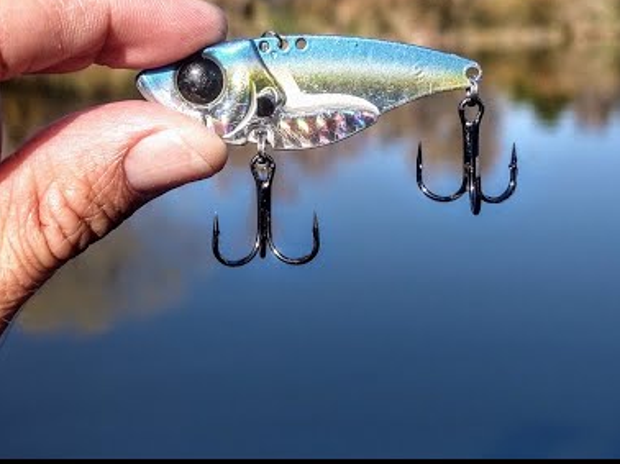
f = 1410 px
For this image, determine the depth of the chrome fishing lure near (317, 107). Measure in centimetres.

23.1

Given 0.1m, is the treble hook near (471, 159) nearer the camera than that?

no

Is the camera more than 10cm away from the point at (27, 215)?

yes

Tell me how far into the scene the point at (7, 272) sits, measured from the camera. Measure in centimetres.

21.4

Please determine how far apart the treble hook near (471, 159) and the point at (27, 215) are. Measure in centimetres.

7.7

